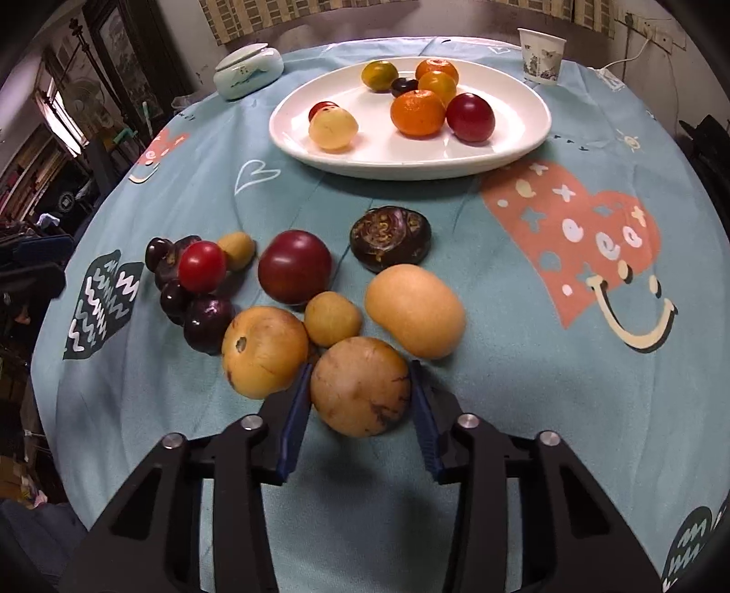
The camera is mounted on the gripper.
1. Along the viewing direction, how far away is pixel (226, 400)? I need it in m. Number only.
0.135
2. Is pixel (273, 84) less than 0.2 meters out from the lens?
nope
